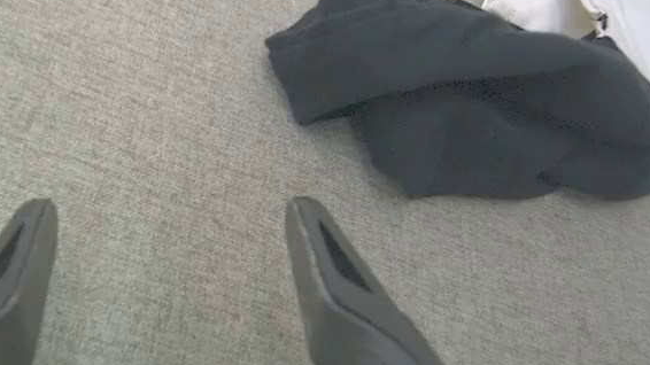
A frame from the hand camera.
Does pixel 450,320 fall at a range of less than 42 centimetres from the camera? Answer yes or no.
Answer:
Yes
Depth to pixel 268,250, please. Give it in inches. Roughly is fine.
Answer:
6 inches
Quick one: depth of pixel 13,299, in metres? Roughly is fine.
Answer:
0.07 metres
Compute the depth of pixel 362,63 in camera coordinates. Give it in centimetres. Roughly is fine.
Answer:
17 centimetres
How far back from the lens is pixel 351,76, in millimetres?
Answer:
173 millimetres
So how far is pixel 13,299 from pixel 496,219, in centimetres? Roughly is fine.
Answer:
16 centimetres
